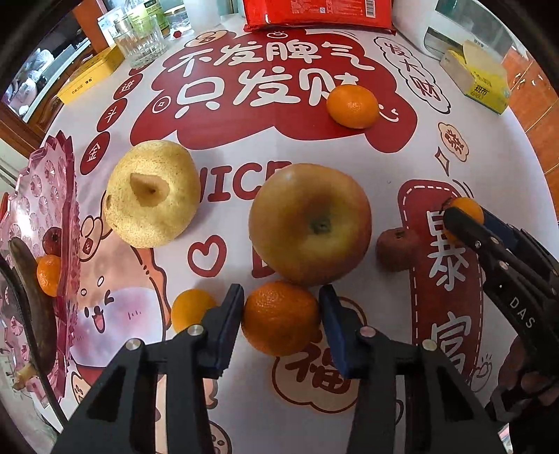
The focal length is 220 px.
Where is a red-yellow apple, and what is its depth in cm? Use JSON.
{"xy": [309, 219], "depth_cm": 9.4}
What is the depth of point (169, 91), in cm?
19.5
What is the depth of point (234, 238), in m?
0.149
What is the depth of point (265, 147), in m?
0.166
